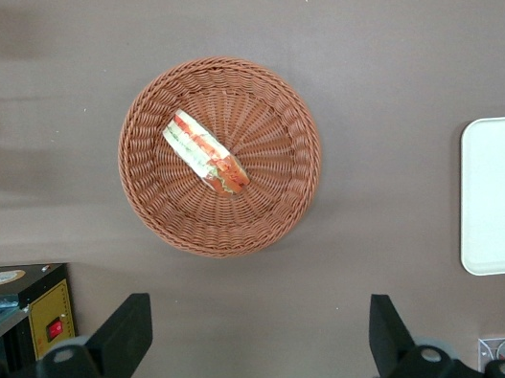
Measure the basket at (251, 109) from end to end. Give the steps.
Real size ≈ 29.1 cm
Edge pixels: (119, 157), (320, 157)
Size in the image = 320 - 119 = 201 px
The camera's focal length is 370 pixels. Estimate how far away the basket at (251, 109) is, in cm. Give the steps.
Depth = focal length · real size / size in the image = 370 · 29.1 / 201 = 53.6 cm
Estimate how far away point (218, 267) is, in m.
0.623
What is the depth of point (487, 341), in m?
0.656
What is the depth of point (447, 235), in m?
0.627
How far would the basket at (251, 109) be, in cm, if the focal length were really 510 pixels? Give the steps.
Depth = focal length · real size / size in the image = 510 · 29.1 / 201 = 73.8 cm
